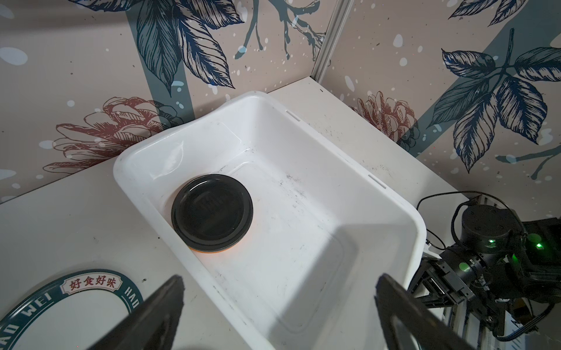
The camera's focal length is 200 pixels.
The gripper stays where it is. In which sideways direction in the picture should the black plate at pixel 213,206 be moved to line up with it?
right
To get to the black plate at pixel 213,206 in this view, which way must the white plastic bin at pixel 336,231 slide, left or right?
left
